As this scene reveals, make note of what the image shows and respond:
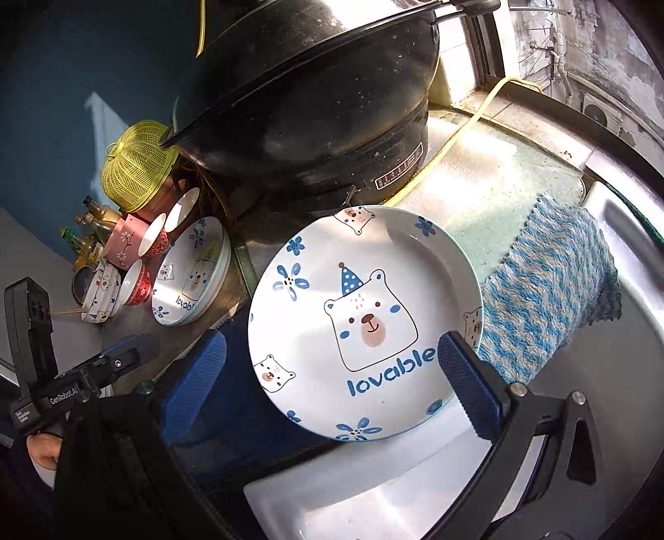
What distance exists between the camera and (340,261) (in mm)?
226

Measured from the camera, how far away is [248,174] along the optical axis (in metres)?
0.18

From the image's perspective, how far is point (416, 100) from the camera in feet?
0.51

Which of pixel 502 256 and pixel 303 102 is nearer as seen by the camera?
pixel 303 102

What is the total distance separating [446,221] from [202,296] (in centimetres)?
27.6

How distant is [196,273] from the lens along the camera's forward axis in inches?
14.60

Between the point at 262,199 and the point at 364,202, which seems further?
the point at 262,199

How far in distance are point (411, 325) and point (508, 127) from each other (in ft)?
0.90

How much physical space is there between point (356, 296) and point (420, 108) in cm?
16.9

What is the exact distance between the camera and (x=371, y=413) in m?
0.15

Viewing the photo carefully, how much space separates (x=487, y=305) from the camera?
16.1 cm

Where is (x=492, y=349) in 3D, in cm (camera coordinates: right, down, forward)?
(11.2, 5.9, 14.0)

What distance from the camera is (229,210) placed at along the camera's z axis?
33.1cm

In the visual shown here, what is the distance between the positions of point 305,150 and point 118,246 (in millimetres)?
585

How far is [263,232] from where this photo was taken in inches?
13.04

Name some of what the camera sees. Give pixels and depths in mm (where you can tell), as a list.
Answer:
- bear plate (365, 324): 192 mm
- sink (623, 332)

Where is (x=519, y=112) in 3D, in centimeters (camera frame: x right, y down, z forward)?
(26.0, -20.5, 22.6)

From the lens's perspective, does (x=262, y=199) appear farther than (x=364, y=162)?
Yes
